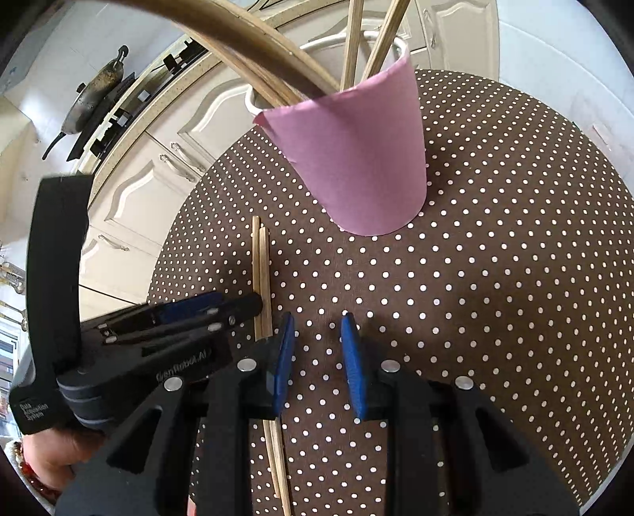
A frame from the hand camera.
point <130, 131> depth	40.5 cm
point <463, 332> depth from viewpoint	11.8 cm
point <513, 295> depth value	11.0 cm
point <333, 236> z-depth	17.3 cm
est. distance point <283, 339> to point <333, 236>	9.4 cm
